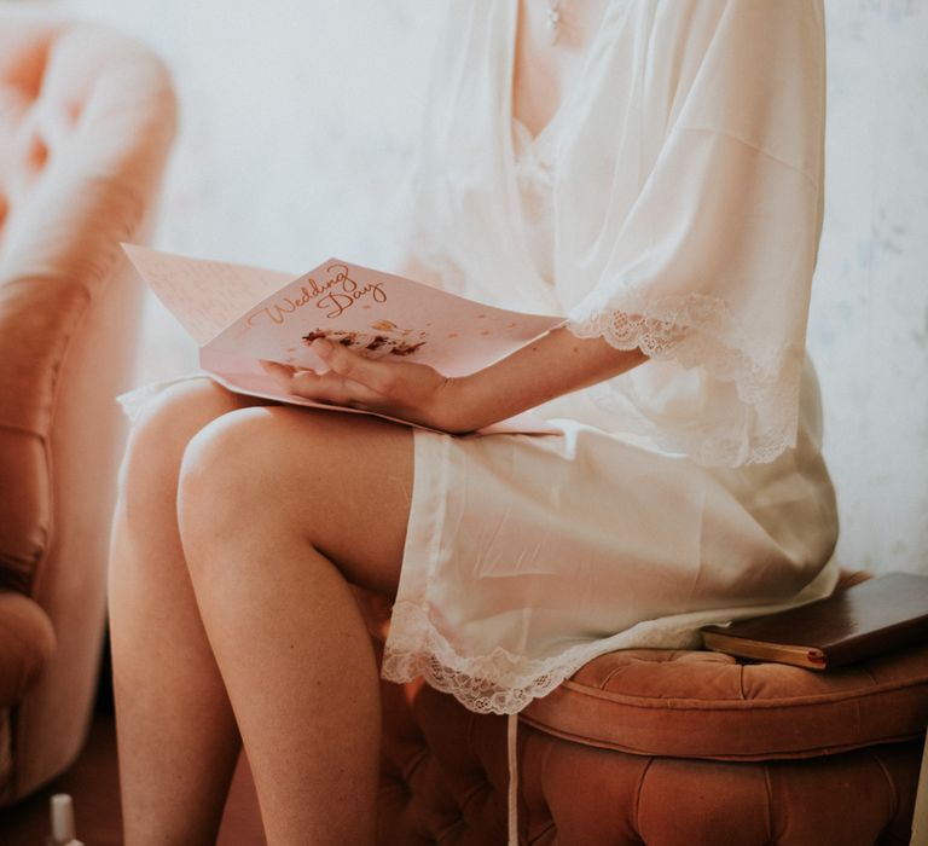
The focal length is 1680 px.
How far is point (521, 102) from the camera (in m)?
1.56
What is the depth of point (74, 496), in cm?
163.7
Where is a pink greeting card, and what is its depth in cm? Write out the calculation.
Pixel: (330, 313)
Edge pixels: (141, 277), (555, 324)
Size in pixels = √((555 - 141)² + (324 - 277)²) = 417 px
Actual size ≈ 30.0 cm
Depth = focal length × actual size / size in pixels = 1680 × 30.0 / 417 = 120.9 cm
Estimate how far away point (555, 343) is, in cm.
126.5
